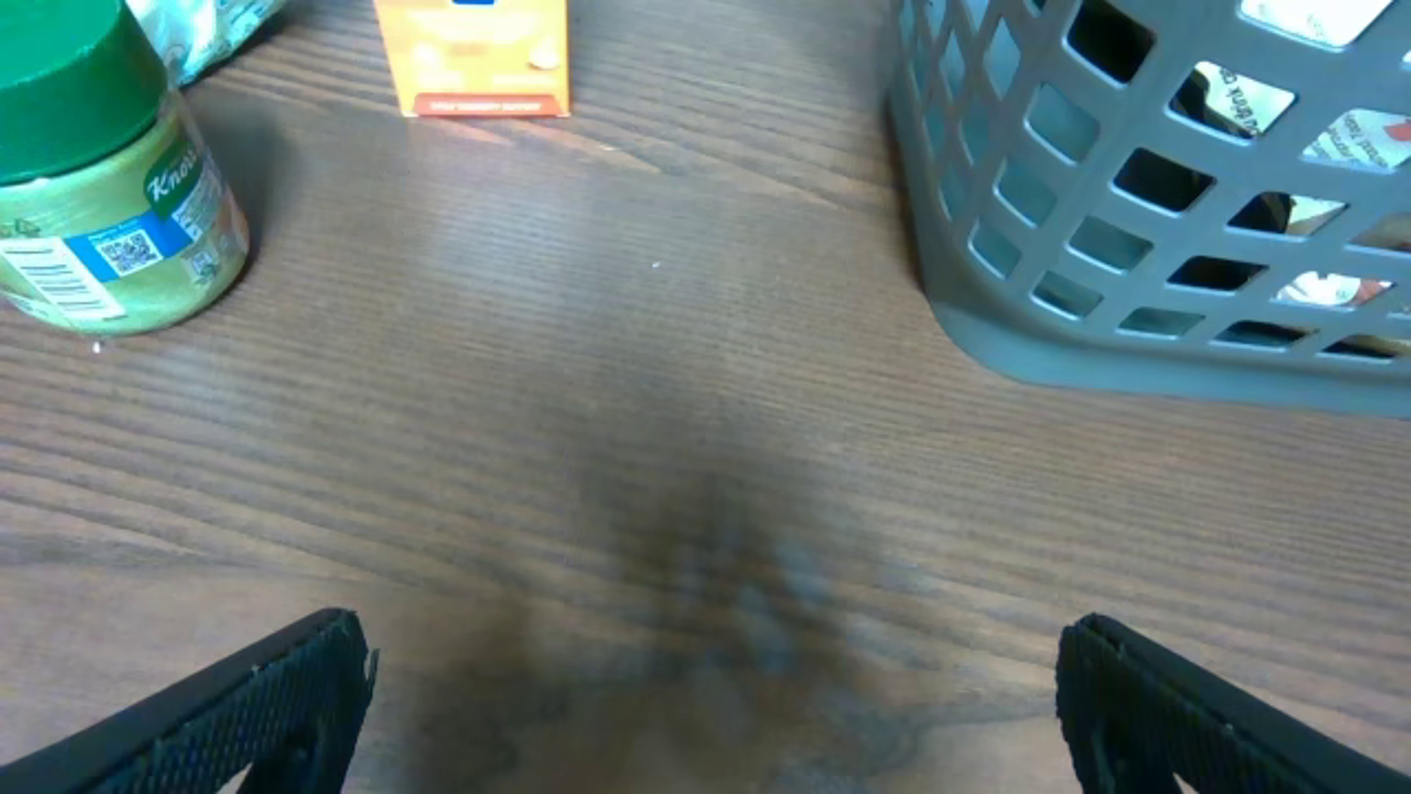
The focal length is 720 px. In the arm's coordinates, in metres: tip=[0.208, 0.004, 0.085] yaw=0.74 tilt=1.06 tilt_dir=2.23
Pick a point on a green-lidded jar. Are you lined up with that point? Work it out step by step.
Green-lidded jar: pixel (124, 234)
Where the gripper would land if it went straight down: (650, 757)
Gap right in the image ≈ -0.151 m
Gap up in the image ≈ 0.118 m
Image right, in the arm's axes = (cos(yaw), sin(yaw)) = (cos(0.74), sin(0.74)) = (0.738, 0.674)
Image up, in the arm's axes = (-sin(yaw), cos(yaw)) = (-0.674, 0.738)
Move = gap right × image right + gap up × image up = -0.151 × (0.738, 0.674) + 0.118 × (-0.674, 0.738) = (-0.191, -0.015) m
Target = tip + move = (0.208, 0.004) + (-0.191, -0.015) = (0.017, -0.011) m
Distance to move = √((-0.191)² + (-0.015)²) = 0.192 m
Lined up (within 0.02 m)? 0.192 ≥ 0.02, so no
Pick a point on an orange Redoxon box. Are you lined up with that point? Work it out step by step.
Orange Redoxon box: pixel (477, 51)
Where the gripper would land if it went straight down: (650, 757)
Gap right in the image ≈ -0.081 m
Gap up in the image ≈ 0.236 m
Image right, in the arm's axes = (cos(yaw), sin(yaw)) = (cos(0.74), sin(0.74)) = (0.738, 0.674)
Image up, in the arm's axes = (-sin(yaw), cos(yaw)) = (-0.674, 0.738)
Move = gap right × image right + gap up × image up = -0.081 × (0.738, 0.674) + 0.236 × (-0.674, 0.738) = (-0.219, 0.120) m
Target = tip + move = (0.208, 0.004) + (-0.219, 0.120) = (-0.011, 0.124) m
Distance to move = √((-0.219)² + 0.120²) = 0.250 m
Lined up (within 0.02 m)? 0.250 ≥ 0.02, so no
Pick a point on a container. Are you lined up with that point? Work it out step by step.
Container: pixel (1129, 265)
Where the gripper would land if it went straight down: (650, 757)
Gap right in the image ≈ 0.134 m
Gap up in the image ≈ 0.130 m
Image right, in the arm's axes = (cos(yaw), sin(yaw)) = (cos(0.74), sin(0.74)) = (0.738, 0.674)
Image up, in the arm's axes = (-sin(yaw), cos(yaw)) = (-0.674, 0.738)
Move = gap right × image right + gap up × image up = 0.134 × (0.738, 0.674) + 0.130 × (-0.674, 0.738) = (0.011, 0.186) m
Target = tip + move = (0.208, 0.004) + (0.011, 0.186) = (0.219, 0.190) m
Distance to move = √(0.011² + 0.186²) = 0.186 m
Lined up (within 0.02 m)? 0.186 ≥ 0.02, so no
